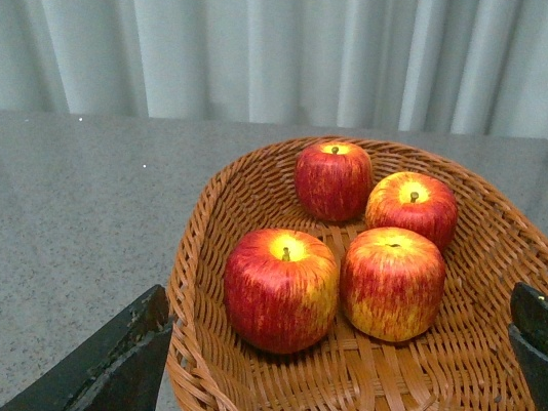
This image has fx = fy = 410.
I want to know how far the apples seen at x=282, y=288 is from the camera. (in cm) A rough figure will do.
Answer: 22 centimetres.
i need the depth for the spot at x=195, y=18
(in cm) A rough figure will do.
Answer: 62 centimetres.
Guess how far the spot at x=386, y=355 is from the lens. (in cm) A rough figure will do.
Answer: 25 centimetres.
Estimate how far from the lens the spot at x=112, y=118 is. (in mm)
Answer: 677 millimetres.
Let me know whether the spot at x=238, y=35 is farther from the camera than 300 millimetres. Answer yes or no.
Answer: Yes.
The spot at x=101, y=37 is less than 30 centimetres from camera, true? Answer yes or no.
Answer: No.
